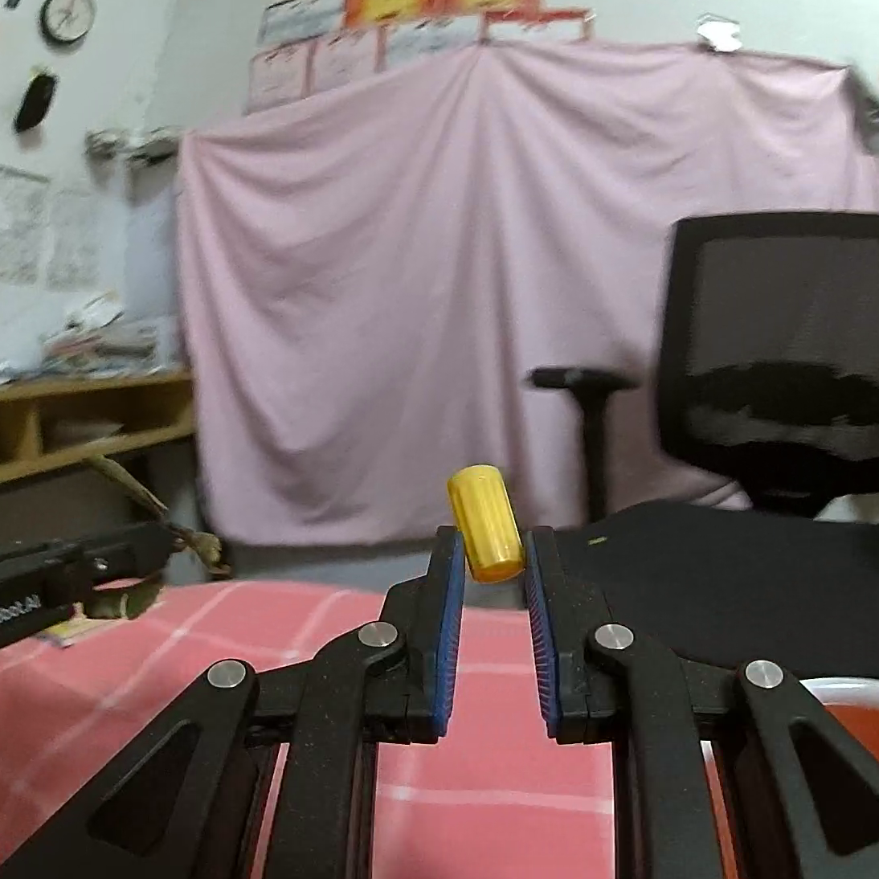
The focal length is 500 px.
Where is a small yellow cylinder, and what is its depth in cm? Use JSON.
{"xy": [480, 500], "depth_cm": 12.8}
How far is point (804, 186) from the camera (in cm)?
92.8
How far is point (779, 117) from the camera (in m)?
0.919
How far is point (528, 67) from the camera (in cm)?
97.6
